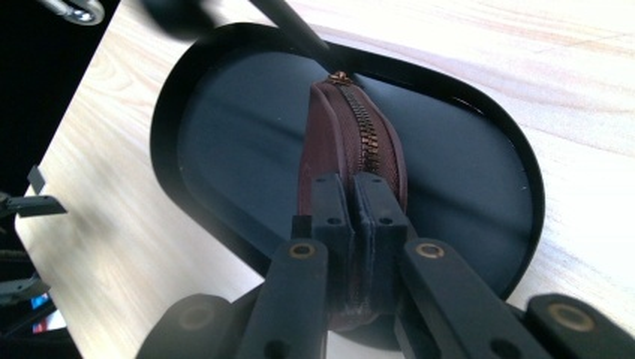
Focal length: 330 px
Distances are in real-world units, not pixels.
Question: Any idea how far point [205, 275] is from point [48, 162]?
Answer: ~12.6 in

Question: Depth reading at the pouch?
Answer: About 5.0 in from the camera.

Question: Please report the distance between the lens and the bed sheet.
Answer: The camera can't see the bed sheet from here.

